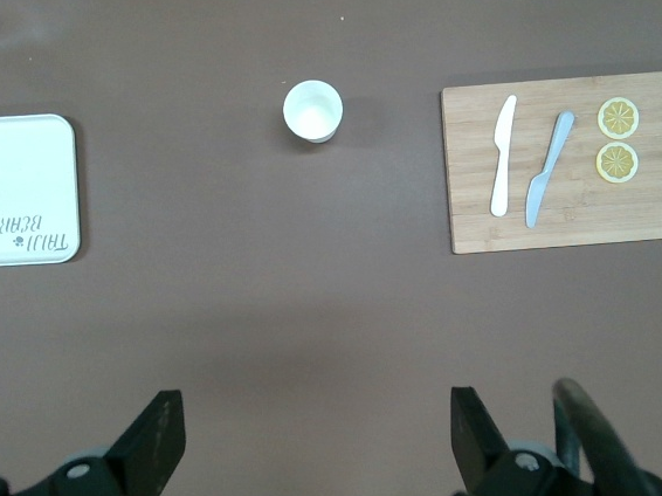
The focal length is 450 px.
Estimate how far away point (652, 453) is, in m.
0.656
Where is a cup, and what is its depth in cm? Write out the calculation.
Position in the image: (314, 108)
Edges: (299, 136), (326, 83)
Size in the image = √((326 − 299)² + (136 − 83)²) = 59 px
Physical size ≈ 8.1 cm
Depth = focal length × physical size ÷ size in the image = 450 × 8.1 ÷ 59 = 61.8 cm
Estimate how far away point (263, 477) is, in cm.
67.0
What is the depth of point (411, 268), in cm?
66.4
